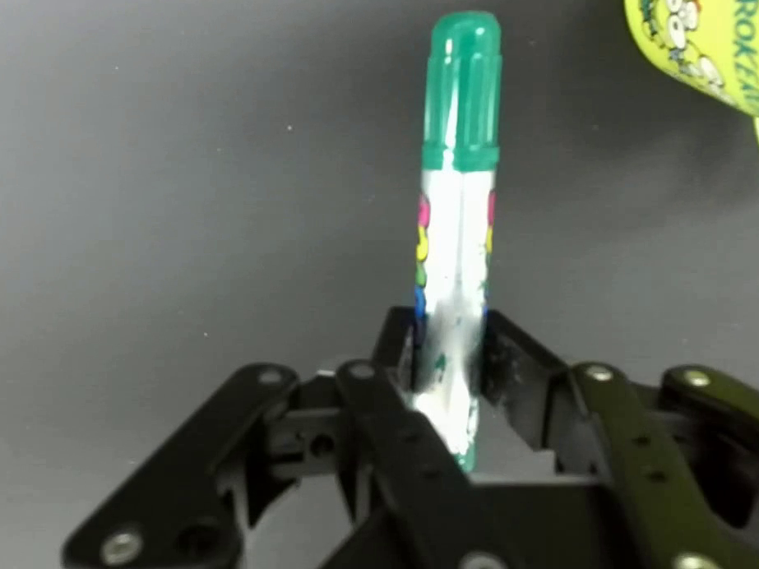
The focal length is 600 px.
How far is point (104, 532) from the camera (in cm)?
8.3
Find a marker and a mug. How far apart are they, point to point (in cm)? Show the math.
Marker: at (460, 215), depth ≈ 14.8 cm
Mug: at (723, 50), depth ≈ 16.1 cm
Offset in the image plane ≈ 8.6 cm
Depth offset = 16.1 − 14.8 = 1.3 cm
Straight-line distance = √(offset in the image plane² + depth offset²) = √(8.6² + 1.3²) = 8.7 cm
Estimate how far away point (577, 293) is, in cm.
28.0
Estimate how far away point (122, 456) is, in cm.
33.3
